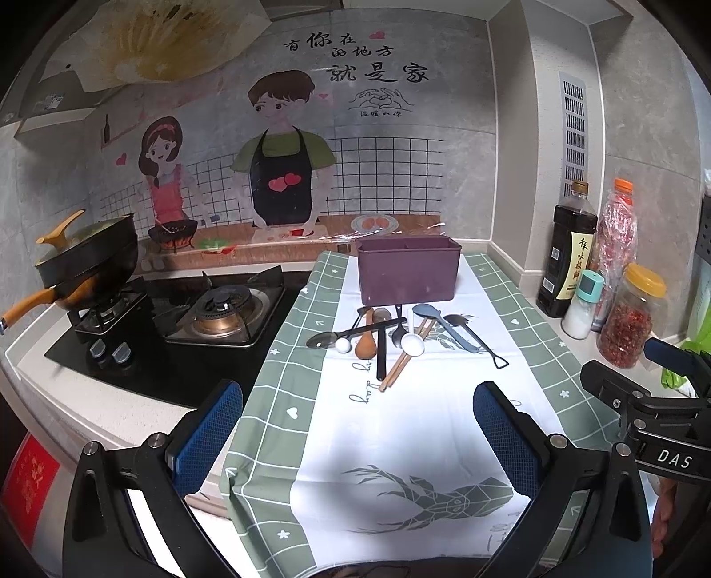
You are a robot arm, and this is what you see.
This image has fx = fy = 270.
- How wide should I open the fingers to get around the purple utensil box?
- approx. 18.2 centimeters
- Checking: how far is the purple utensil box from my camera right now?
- approx. 47.1 centimeters
